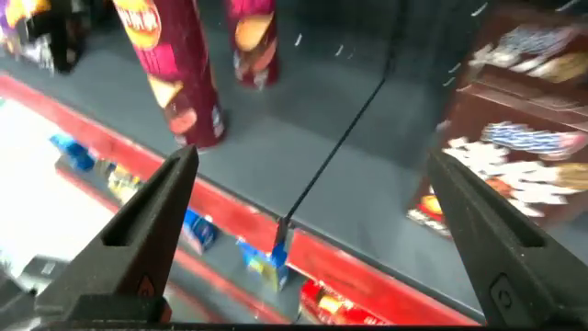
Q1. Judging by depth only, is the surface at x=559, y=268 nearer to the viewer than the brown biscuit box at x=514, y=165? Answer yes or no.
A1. Yes

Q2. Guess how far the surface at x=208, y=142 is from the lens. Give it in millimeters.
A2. 356 millimeters

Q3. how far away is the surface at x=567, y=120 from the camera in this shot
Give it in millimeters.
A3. 171 millimeters

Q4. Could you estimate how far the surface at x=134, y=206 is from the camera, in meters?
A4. 0.087 meters

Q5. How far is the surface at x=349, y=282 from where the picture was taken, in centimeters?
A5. 27.0 centimeters

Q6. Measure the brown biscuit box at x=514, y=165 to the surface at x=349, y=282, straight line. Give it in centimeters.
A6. 16.0 centimeters

